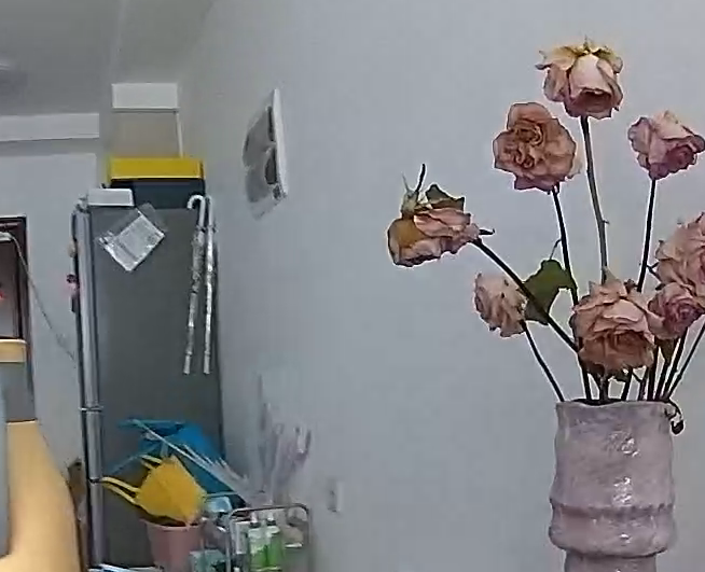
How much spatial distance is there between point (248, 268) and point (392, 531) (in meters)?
1.334

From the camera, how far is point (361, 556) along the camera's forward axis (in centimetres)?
191.9

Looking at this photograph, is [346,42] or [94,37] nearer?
[346,42]

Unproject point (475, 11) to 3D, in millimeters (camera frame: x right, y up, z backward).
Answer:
(242, 500, -1401)

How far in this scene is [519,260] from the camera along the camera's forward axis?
132.4cm

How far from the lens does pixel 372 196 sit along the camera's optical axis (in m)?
1.883

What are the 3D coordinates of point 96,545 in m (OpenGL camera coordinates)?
(-1.032, -1.056, -3.046)

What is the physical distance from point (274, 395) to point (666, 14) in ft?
6.294

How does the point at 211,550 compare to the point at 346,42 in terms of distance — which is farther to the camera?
the point at 211,550

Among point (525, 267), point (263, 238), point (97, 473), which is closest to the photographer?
point (525, 267)

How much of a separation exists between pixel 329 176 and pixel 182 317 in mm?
1355

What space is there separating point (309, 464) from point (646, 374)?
164.2 centimetres

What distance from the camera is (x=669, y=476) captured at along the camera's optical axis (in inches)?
29.72

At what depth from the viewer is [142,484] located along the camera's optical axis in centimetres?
285.4

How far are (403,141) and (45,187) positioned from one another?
11.856 ft

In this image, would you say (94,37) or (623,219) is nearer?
(623,219)

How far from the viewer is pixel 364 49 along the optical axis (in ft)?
6.124

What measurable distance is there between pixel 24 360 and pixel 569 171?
1.541 ft

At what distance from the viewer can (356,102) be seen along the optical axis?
1941 mm

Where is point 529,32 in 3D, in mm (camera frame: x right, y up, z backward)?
(302, 415, -1253)

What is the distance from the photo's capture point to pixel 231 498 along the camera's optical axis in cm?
250.3

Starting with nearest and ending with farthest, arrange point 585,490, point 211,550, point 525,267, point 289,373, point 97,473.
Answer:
point 585,490 → point 525,267 → point 211,550 → point 289,373 → point 97,473

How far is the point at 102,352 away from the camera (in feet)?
10.233
